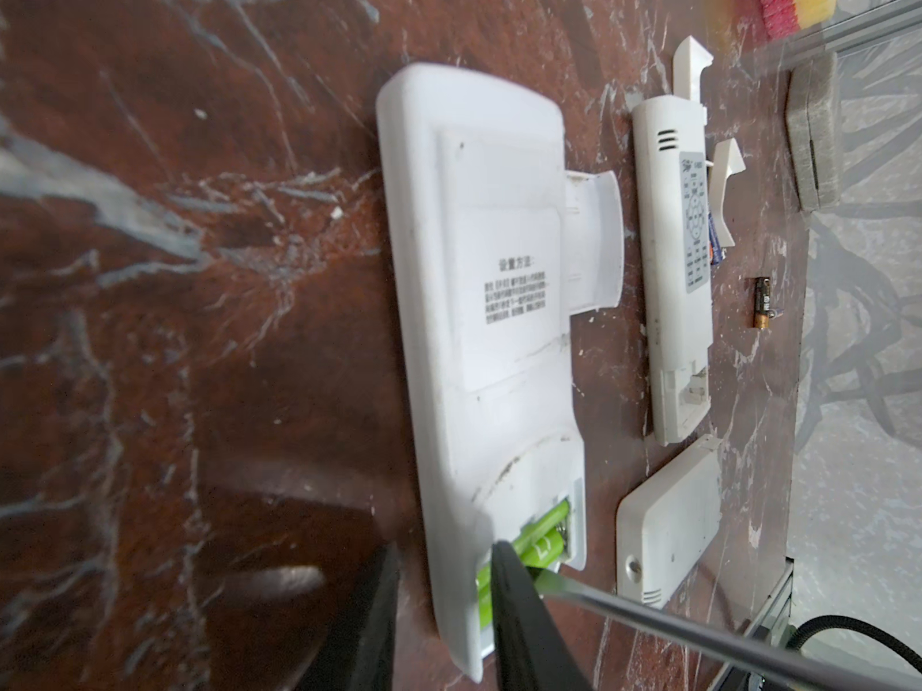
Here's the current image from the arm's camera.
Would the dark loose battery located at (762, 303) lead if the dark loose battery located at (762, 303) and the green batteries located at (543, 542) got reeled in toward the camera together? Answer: No
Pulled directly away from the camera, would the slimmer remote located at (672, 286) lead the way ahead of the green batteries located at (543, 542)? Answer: Yes
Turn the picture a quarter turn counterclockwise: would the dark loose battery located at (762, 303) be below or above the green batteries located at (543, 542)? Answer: Above
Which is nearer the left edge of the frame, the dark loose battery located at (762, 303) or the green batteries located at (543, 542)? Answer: The green batteries
